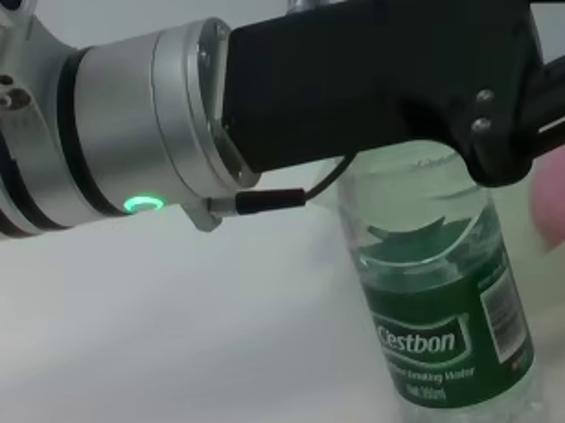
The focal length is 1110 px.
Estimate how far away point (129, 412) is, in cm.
55.0
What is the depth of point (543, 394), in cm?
45.8
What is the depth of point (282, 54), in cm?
35.1
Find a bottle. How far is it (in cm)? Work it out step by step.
Location: (420, 225)
Opposite edges: (373, 319), (514, 282)
Size in pixels = √((514 - 373)² + (319 - 282)²) = 146 px
Physical size ≈ 5.6 cm
Distance = focal length · physical size / size in pixels = 1110 · 5.6 / 146 = 42.6 cm
